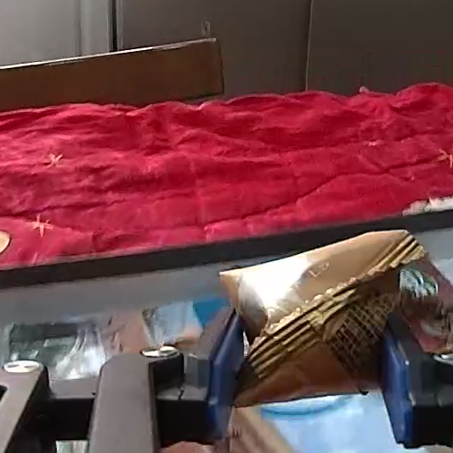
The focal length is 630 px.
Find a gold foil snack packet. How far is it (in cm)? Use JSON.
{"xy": [317, 308], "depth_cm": 13.6}
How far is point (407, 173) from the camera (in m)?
0.537
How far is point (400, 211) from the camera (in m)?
0.481
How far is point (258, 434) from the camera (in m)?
0.276
